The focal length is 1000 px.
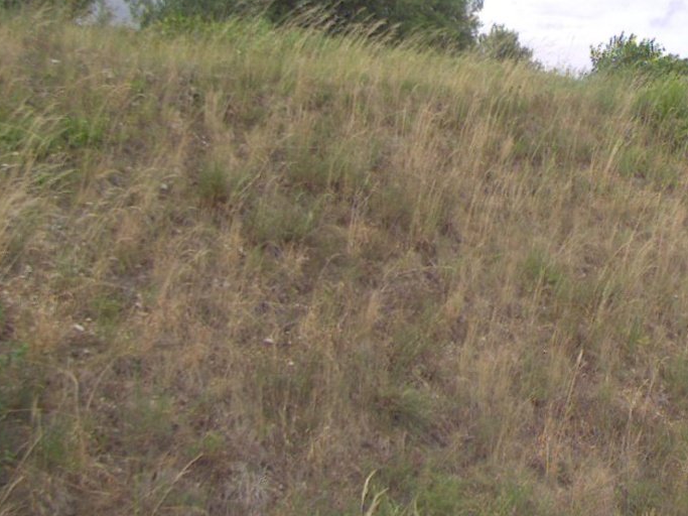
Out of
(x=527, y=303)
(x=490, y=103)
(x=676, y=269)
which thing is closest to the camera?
(x=527, y=303)

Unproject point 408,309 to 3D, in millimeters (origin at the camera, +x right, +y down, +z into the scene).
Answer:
(499, 375, 7599)

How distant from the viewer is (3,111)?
7.97m

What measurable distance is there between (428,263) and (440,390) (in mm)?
1547

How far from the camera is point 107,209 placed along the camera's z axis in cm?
734

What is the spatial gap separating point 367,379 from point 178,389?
125 cm

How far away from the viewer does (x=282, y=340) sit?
6.72 m

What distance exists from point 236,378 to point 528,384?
7.08 ft

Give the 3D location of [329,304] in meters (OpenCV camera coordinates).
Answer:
(-0.08, 0.32, 7.21)

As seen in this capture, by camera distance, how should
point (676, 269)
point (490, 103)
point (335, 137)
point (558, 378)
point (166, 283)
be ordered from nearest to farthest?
1. point (166, 283)
2. point (558, 378)
3. point (335, 137)
4. point (676, 269)
5. point (490, 103)

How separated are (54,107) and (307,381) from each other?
3.22m

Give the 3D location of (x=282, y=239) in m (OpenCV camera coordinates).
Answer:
(-0.44, -0.14, 7.85)

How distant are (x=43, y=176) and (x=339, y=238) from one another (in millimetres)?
2189

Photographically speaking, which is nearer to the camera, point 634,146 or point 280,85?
point 280,85

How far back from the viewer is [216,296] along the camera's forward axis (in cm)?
711

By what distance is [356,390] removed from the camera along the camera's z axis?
676cm

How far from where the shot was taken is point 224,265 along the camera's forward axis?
24.1 feet

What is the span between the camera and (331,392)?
6468mm

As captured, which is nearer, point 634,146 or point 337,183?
point 337,183

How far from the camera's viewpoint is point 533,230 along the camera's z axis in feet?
30.9

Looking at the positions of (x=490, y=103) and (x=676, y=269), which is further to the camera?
(x=490, y=103)

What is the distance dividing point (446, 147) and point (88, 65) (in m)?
3.40

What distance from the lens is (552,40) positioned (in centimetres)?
1446
